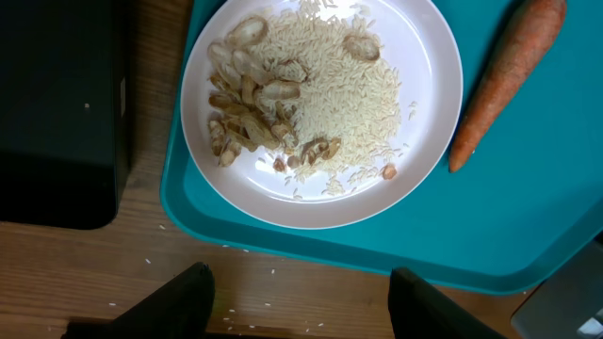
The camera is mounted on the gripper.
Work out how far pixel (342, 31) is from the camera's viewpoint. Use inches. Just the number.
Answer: 7.4
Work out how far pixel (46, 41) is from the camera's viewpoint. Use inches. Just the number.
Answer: 7.2
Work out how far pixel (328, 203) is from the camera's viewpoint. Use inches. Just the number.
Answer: 10.2
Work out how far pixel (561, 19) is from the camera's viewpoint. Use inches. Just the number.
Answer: 7.0
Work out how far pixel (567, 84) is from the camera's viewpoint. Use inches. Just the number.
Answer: 9.0
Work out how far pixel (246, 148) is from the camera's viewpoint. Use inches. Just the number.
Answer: 8.8
